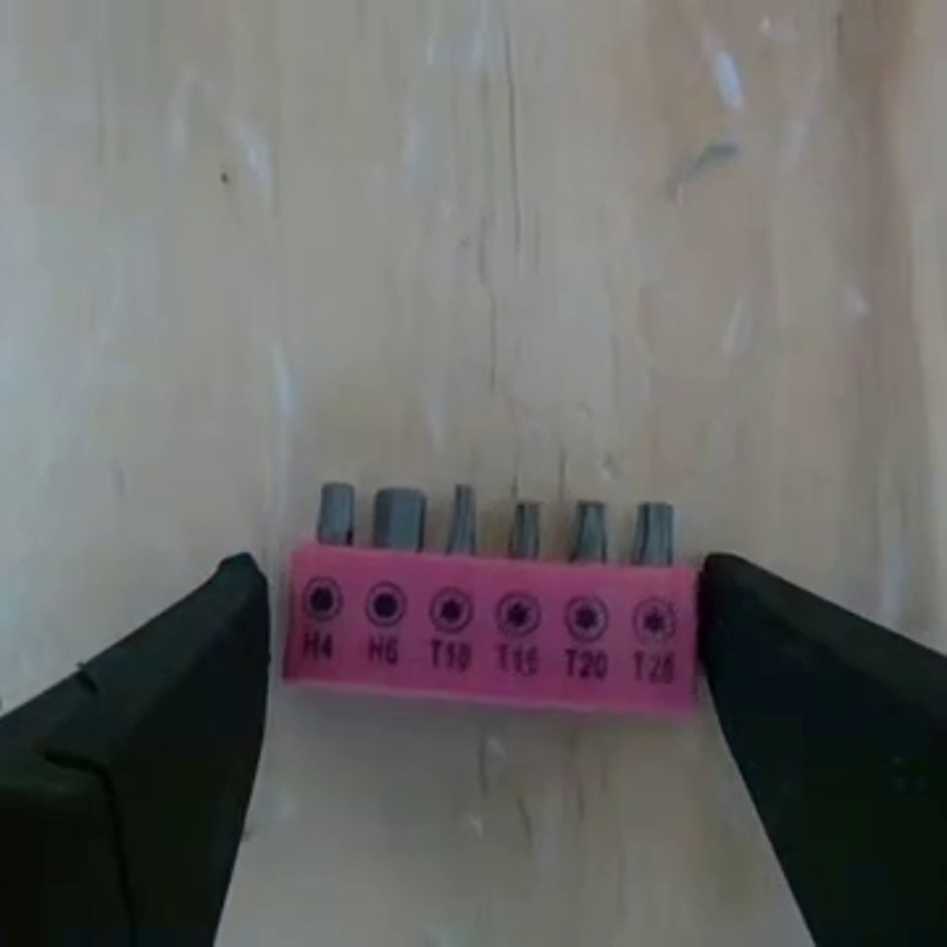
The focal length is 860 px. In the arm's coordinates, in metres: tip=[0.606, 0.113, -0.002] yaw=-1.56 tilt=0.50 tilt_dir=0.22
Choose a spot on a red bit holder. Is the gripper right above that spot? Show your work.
Red bit holder: pixel (485, 619)
Spot straight below the gripper: (502, 620)
Gap right in the image ≈ -0.002 m
Gap up in the image ≈ 0.000 m
Image right, in the arm's axes = (cos(yaw), sin(yaw)) = (cos(-1.56), sin(-1.56)) = (0.011, -1.000)
Image up, in the arm's axes = (-sin(yaw), cos(yaw)) = (1.000, 0.011)
Move = gap right × image right + gap up × image up = -0.002 × (0.011, -1.000) + 0.000 × (1.000, 0.011) = (0.000, 0.002) m
New position = tip + move = (0.606, 0.113) + (0.000, 0.002) = (0.606, 0.115) m
Distance to move = √(0.000² + 0.002²) = 0.002 m
Lined up (within 0.02 m)? 0.002 < 0.02, so yes
